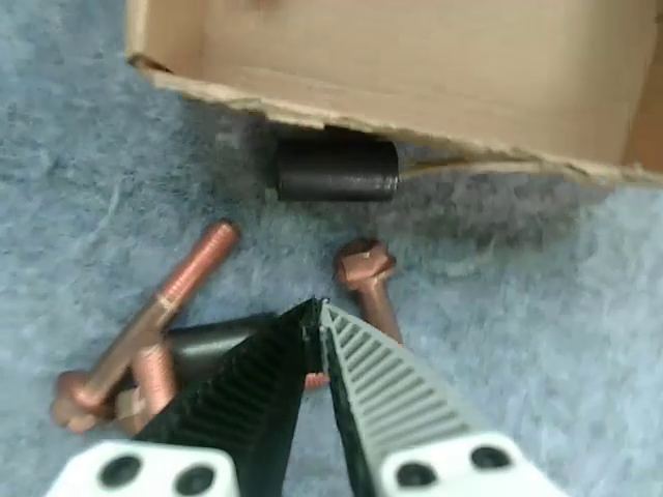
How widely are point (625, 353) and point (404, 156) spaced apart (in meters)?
0.117

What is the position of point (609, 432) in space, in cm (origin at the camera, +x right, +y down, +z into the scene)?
(11.0, 7.3, 18.5)

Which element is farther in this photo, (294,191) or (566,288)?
(566,288)

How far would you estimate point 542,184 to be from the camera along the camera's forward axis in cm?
16.5

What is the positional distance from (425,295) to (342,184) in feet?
0.172

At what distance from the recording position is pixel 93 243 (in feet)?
0.472

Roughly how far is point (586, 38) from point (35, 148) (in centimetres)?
17.9

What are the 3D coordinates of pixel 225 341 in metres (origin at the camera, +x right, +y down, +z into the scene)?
(-0.032, 0.028, 0.142)

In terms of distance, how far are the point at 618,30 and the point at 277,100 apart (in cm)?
13.3

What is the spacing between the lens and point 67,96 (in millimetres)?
137

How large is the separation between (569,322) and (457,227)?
5.8 centimetres

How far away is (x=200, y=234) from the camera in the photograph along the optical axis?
0.149 m

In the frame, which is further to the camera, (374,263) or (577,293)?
(577,293)

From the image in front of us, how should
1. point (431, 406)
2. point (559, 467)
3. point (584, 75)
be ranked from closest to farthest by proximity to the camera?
point (431, 406), point (584, 75), point (559, 467)

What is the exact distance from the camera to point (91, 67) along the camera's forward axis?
0.450ft

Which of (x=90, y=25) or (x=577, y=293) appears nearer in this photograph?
(x=90, y=25)

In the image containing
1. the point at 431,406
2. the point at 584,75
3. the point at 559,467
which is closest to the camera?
the point at 431,406

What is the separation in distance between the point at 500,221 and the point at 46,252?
0.148 m

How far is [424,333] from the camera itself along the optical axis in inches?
6.55

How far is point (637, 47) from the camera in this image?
161 mm

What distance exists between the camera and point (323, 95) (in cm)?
14.7

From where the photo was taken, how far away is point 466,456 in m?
0.076

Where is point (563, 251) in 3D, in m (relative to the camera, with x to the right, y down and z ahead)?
(0.084, 0.001, 0.170)
